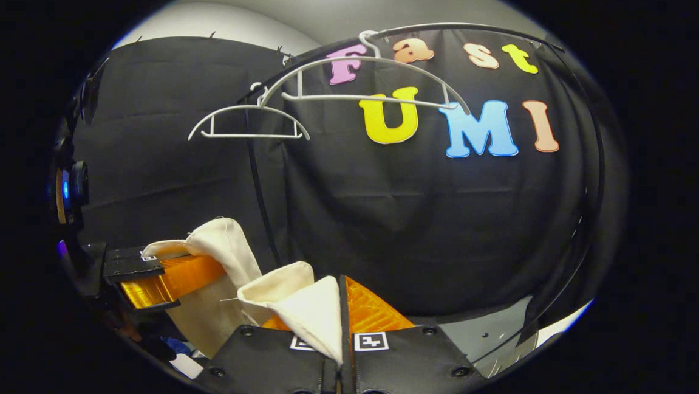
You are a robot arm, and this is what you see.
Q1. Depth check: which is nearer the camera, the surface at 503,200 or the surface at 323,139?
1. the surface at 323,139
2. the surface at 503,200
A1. 2

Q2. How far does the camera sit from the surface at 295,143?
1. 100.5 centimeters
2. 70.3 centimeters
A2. 1

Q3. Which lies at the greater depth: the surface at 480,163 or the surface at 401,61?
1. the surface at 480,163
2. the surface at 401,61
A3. 2

